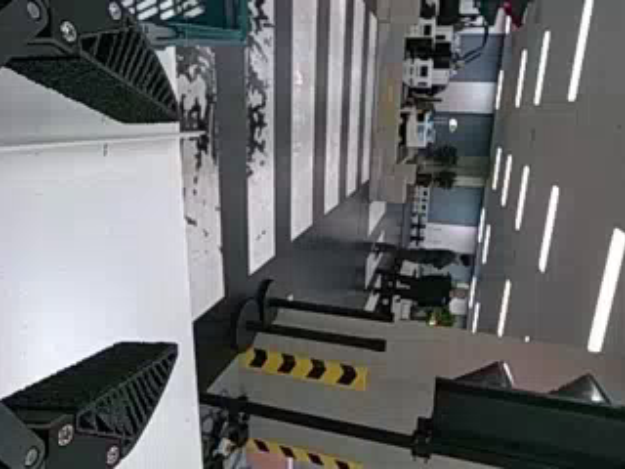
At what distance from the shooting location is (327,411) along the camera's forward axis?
256.9 centimetres

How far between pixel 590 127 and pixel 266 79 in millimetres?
3949

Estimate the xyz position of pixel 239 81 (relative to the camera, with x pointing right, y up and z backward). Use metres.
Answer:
(-0.389, 0.821, -2.278)

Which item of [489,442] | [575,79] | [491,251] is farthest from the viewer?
[491,251]

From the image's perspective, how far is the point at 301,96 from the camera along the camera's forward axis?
3.213 m

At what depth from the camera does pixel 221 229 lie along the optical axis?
89.35 inches

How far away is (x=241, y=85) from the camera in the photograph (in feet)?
7.541

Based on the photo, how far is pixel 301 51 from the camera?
311.1 centimetres

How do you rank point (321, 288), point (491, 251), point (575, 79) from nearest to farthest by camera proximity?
1. point (321, 288)
2. point (575, 79)
3. point (491, 251)

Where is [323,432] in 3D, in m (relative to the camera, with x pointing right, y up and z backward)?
(0.070, -1.234, -2.629)

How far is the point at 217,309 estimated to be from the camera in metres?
2.316

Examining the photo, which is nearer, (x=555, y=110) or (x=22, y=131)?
(x=22, y=131)

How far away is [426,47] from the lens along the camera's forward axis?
8144 millimetres

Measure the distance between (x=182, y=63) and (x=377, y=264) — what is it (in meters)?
6.980

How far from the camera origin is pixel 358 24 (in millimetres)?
4661

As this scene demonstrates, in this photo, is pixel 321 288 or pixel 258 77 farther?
pixel 321 288

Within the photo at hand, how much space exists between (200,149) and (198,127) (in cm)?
9.9

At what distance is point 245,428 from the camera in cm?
271.4

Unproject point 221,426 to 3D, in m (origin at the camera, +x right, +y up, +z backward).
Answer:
(-0.515, -1.101, -2.441)

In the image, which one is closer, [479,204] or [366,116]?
[366,116]

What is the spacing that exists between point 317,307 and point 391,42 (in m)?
5.094

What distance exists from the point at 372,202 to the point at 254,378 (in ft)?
14.956

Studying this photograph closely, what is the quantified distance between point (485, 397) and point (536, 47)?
8.421 meters
